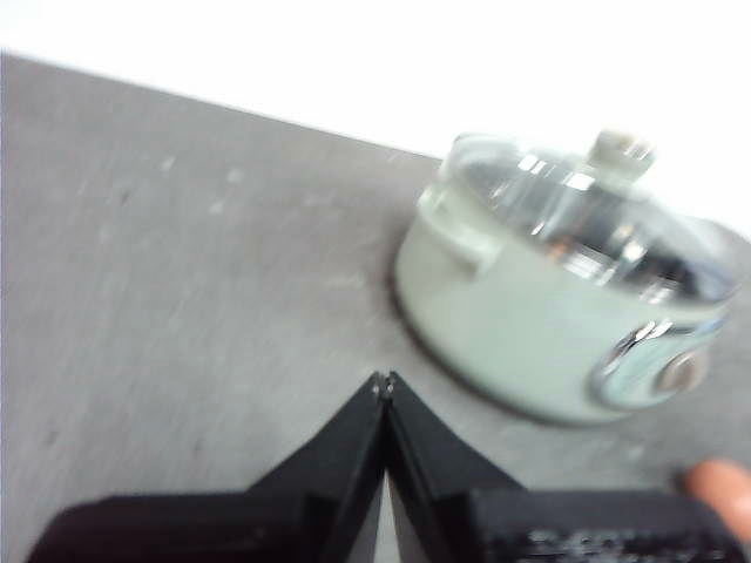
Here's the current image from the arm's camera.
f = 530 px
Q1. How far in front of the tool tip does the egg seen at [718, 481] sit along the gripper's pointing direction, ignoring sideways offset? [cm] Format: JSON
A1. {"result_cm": 18.6}

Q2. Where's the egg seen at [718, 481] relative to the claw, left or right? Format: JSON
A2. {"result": "right"}

